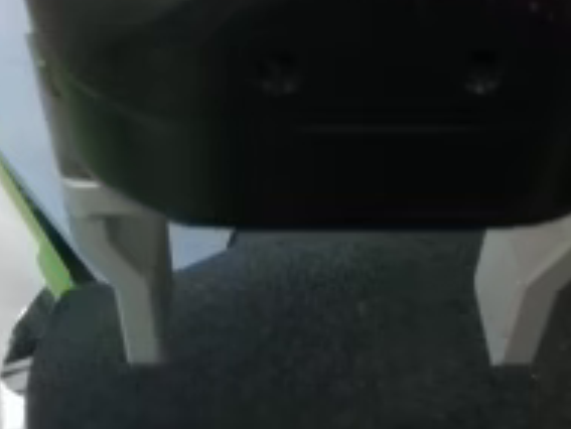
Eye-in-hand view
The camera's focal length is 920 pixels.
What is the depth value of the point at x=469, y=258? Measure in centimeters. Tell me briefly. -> The z-distance from the camera to the point at x=469, y=258 is 72.9 cm.
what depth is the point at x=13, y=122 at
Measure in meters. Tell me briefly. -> The camera sees the point at x=13, y=122 at a depth of 0.874 m.
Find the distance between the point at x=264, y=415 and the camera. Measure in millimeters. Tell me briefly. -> The camera is separated from the point at x=264, y=415 by 709 mm.
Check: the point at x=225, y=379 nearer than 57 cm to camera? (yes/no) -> No
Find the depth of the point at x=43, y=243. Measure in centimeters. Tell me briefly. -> The range from the camera to the point at x=43, y=243 is 88.7 cm.
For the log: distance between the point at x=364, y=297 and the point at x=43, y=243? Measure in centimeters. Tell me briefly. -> The distance of the point at x=364, y=297 from the point at x=43, y=243 is about 33.5 cm.
